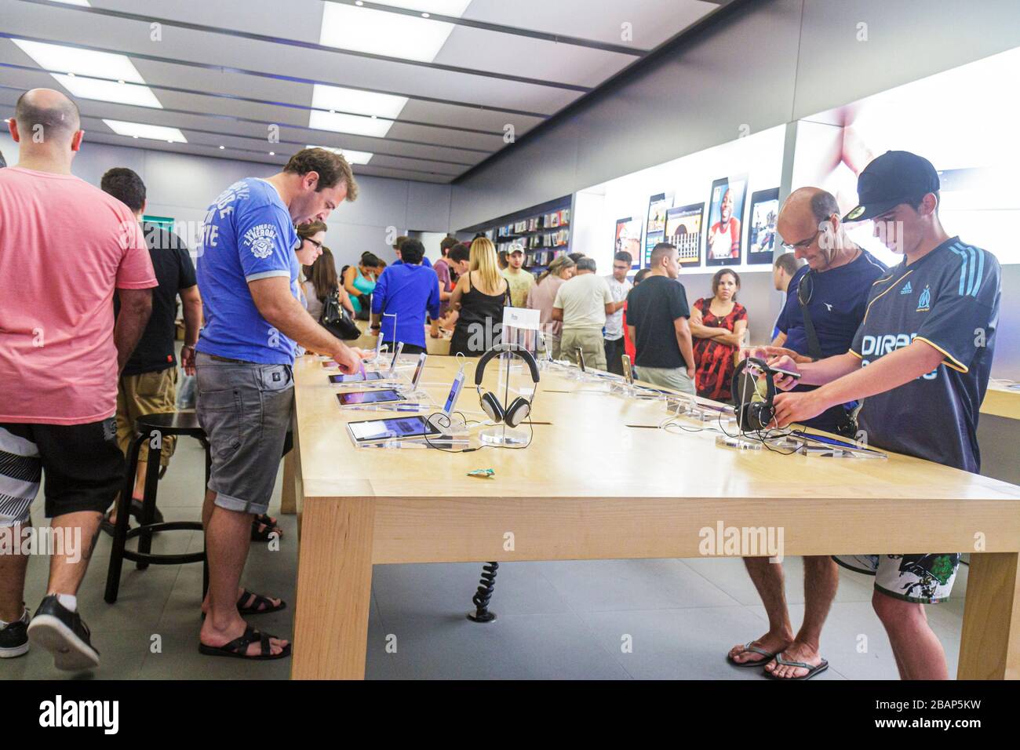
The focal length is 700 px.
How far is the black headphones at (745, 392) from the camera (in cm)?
180.5
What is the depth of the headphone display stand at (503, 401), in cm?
168.4
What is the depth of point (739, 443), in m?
1.828
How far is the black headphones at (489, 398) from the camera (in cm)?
170.9
